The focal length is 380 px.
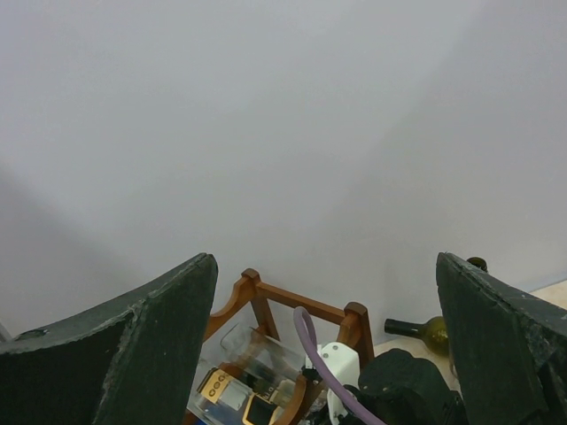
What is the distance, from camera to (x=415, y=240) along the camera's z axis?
2.339 ft

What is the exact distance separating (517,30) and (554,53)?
0.290 ft

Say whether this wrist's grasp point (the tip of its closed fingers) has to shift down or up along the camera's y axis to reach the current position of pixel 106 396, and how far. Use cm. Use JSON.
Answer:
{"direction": "down", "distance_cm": 1.7}

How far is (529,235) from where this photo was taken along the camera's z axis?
2.474 ft

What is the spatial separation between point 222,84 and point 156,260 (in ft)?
0.99

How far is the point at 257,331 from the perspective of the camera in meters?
0.65

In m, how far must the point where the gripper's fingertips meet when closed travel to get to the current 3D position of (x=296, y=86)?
0.47

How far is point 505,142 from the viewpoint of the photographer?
657mm

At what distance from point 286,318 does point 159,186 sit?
0.34m

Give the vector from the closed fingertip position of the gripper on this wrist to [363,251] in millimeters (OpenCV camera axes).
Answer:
(134, 54, 556)

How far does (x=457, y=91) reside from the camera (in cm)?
60.5

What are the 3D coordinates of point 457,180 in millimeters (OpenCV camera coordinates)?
(320, -60, 674)

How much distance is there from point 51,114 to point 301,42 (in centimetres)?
35.0

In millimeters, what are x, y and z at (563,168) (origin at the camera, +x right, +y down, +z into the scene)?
(556, -87, 699)

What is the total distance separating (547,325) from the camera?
0.07 metres

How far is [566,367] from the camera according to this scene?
0.209 feet

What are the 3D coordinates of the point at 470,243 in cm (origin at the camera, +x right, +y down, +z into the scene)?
(37.9, 6.2, 73.8)

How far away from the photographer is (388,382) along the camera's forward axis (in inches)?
12.36

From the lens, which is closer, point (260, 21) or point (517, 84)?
point (260, 21)

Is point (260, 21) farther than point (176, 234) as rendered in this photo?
No

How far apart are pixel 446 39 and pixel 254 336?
57.3 cm

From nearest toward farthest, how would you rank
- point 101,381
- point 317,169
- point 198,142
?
1. point 101,381
2. point 198,142
3. point 317,169

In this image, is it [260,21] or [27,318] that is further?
[27,318]

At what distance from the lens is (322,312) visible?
0.55 metres

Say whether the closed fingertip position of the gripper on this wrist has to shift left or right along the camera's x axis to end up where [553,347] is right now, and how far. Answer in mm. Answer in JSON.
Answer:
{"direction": "right", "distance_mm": 35}

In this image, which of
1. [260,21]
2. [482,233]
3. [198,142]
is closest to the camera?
[260,21]

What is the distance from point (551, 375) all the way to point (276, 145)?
1.810ft
